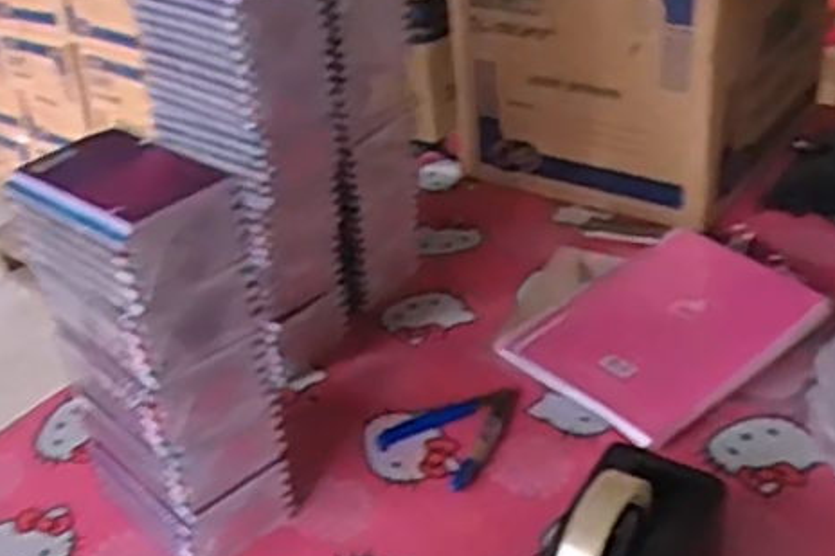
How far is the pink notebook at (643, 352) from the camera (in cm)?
90.2
